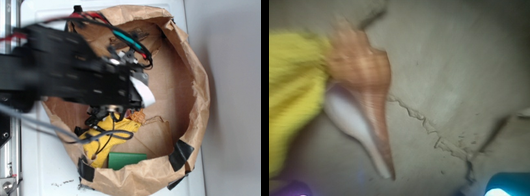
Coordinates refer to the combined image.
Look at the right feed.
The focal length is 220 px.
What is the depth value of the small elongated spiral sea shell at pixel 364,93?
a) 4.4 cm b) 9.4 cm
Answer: b
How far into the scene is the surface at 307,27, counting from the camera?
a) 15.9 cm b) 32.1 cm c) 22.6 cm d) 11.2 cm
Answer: d
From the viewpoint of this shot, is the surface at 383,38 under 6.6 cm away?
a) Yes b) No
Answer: b
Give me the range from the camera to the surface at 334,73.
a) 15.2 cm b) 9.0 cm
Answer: b
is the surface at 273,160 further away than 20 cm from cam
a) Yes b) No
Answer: b
